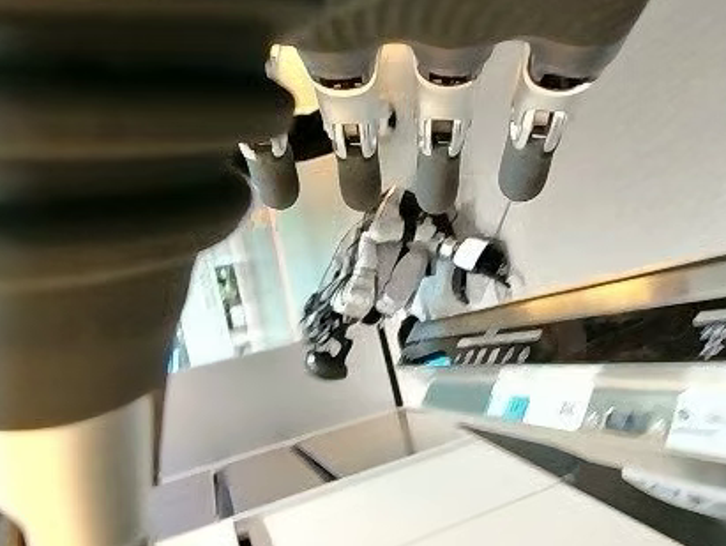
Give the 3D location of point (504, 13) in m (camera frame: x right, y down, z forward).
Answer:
(0.018, -0.033, 0.077)

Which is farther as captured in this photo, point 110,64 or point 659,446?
point 659,446

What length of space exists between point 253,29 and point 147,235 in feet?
0.08

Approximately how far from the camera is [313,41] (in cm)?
7.9

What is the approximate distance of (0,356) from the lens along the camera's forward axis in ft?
0.21

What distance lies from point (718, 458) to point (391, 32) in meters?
0.18

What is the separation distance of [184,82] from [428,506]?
42.77 inches

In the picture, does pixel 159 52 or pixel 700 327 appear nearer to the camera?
pixel 159 52

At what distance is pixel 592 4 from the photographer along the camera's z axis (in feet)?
0.26

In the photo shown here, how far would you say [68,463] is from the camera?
3.14 inches

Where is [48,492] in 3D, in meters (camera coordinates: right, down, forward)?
(-0.047, 0.033, 0.081)

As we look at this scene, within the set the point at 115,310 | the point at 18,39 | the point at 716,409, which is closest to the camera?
the point at 18,39

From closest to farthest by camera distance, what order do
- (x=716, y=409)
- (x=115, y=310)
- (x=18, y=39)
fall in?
1. (x=18, y=39)
2. (x=115, y=310)
3. (x=716, y=409)

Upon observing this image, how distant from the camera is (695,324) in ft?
0.68

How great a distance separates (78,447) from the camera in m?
0.08

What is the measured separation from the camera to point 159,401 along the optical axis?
0.09m

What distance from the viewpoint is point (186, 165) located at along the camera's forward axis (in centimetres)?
6.3

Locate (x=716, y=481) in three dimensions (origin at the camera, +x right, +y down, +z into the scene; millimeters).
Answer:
(163, 96, 249)

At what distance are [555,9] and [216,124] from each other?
0.05 m

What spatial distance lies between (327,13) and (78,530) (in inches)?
3.38

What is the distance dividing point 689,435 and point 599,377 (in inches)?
1.80

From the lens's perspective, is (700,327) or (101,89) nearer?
(101,89)

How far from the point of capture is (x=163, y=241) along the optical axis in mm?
62
